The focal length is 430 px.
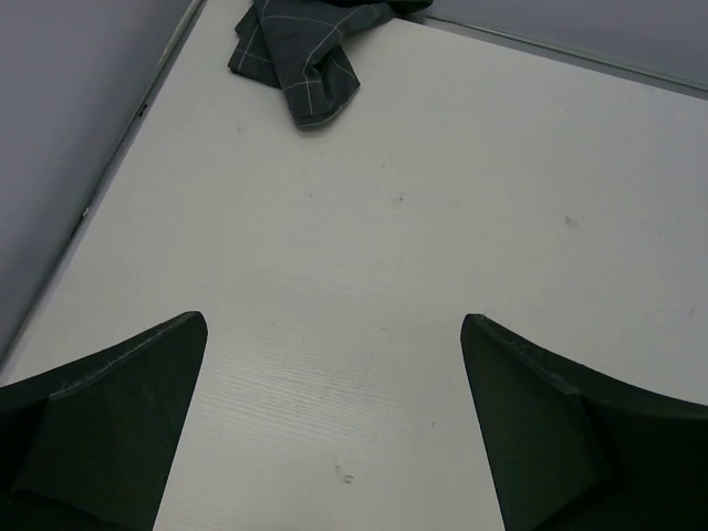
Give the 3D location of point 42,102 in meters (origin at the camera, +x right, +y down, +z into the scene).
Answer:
(-0.273, -0.152, 0.380)

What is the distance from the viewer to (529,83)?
0.537 m

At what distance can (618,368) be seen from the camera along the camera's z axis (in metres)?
0.402

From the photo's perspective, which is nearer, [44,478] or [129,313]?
[44,478]

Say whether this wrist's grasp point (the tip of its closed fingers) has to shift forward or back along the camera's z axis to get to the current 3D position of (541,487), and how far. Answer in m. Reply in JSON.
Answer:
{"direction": "back", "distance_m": 0.060}

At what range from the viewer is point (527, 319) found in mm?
408

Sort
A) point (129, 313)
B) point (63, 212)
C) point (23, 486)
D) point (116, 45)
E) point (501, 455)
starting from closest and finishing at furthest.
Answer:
point (23, 486)
point (501, 455)
point (129, 313)
point (63, 212)
point (116, 45)

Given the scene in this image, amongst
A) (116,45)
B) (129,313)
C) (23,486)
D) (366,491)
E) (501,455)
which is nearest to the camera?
(23,486)

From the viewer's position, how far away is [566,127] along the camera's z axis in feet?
1.686

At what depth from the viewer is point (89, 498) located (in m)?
0.084

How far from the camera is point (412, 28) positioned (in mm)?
553

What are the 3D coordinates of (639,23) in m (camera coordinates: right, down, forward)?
(0.379, -0.324, 0.558)

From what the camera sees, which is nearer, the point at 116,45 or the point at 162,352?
the point at 162,352

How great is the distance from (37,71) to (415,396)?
0.428 m

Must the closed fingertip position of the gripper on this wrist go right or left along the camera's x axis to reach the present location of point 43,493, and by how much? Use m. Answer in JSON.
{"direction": "left", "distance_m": 0.046}

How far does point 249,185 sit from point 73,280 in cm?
18.0

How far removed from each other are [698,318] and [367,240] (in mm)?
345

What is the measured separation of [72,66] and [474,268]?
43.1cm

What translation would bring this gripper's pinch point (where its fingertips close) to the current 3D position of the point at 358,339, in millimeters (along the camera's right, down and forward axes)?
(14, 43, 237)

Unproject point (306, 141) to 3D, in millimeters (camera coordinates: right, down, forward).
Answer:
(-46, -141, 462)

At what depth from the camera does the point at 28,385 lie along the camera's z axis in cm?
8.4

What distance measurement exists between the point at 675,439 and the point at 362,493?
0.326 m

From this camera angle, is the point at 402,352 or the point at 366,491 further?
the point at 402,352

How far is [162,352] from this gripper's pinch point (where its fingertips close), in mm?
56

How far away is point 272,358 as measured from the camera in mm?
372

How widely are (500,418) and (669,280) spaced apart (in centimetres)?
44.8

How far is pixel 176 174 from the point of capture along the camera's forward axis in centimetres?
43.1
